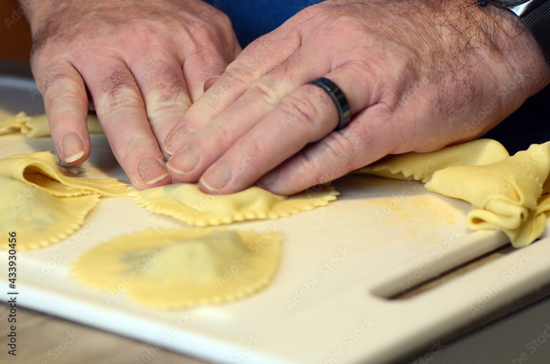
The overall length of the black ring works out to 2.3 centimetres.
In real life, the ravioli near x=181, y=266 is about 7.8 centimetres long.
